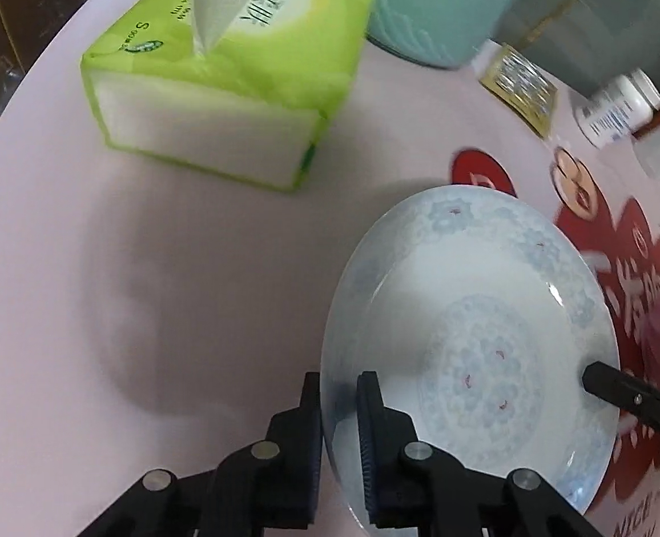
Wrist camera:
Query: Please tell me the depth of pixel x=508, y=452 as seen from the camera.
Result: about 13.3 centimetres
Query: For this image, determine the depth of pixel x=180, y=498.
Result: about 6.0 centimetres
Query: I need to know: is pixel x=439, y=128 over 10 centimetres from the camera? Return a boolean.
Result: true
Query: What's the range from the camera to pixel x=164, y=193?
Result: about 13.4 centimetres
